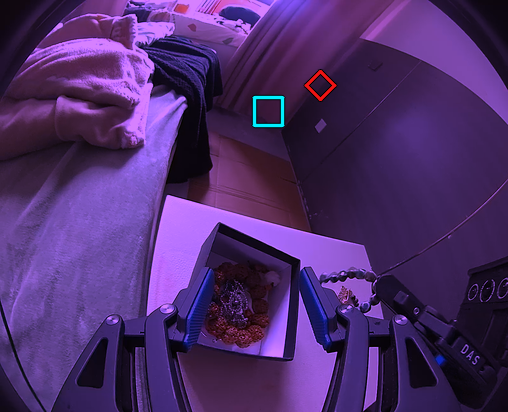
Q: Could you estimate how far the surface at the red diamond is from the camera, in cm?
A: 119.3
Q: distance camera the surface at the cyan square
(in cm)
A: 140.3
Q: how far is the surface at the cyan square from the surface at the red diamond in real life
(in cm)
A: 48.3
